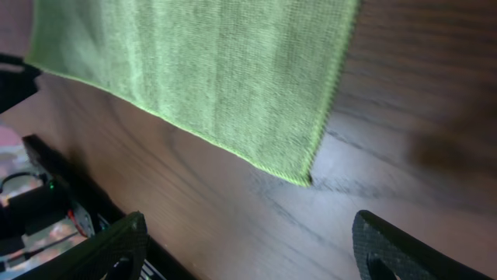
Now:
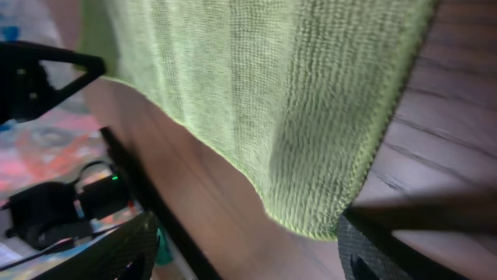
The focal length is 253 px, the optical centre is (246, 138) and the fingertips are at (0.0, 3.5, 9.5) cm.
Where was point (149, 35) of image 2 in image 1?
[127, 34]
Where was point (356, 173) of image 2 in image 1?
[316, 128]
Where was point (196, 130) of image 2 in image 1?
[172, 117]
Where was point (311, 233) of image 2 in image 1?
[287, 176]
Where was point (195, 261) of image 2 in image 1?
[155, 257]
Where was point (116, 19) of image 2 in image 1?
[79, 17]
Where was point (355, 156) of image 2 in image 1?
[315, 116]
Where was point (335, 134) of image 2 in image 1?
[302, 99]
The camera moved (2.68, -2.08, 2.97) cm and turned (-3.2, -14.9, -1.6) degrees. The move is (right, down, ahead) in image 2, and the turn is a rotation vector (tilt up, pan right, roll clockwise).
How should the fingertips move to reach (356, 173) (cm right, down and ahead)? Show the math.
Same point in image 1: (316, 128)
Lens distortion: small
Without the rotation = (316, 128) rotated by (3.2, 14.9, 1.6) degrees = (395, 115)
Shift in y = 115 - 173 = -58 px
Pixels from centre = 115 - 138 = -23 px
Depth = (focal length * move down - pixels from centre * move ahead) / shift = (253 * (-2.08) - (-23) * 2.97) / (-58) = (-526.24 - (-68.31)) / (-58) = -457.93 / (-58) = 7.9 cm
Right of the camera = (x - centre x) * depth / focal length = (356 - 246) * 7.9 / 253 = 3.4 cm
Down from the camera = (y - centre y) * depth / focal length = (173 - 138) * 7.9 / 253 = 1.1 cm
Offset = (right, down, depth) - fingertips = (3.4, 1.1, 7.9) - (0.0, 3.5, 9.5) = (3.4, -2.4, -1.6) cm
Is that point where the fingertips would close? no
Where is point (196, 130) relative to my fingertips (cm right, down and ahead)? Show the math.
Same point in image 1: (172, 117)
Lens distortion: small
Without the rotation = (172, 117) rotated by (3.2, 14.9, 1.6) degrees = (240, 103)
Shift in x = 240 - 196 = 44 px
Pixels from centre = 240 - 246 = -6 px
Depth = (focal length * move right - pixels from centre * move ahead) / shift = (253 * 2.68 - (-6) * 2.97) / 44 = (678.04 - (-17.82)) / 44 = 695.86 / 44 = 15.8 cm
Right of the camera = (x - centre x) * depth / focal length = (196 - 246) * 15.8 / 253 = -3.1 cm
Down from the camera = (y - centre y) * depth / focal length = (130 - 138) * 15.8 / 253 = -0.5 cm
Offset = (right, down, depth) - fingertips = (-3.1, -0.5, 15.8) - (0.0, 3.5, 9.5) = (-3.1, -4.0, 6.3) cm
Is that point where the fingertips would close? no
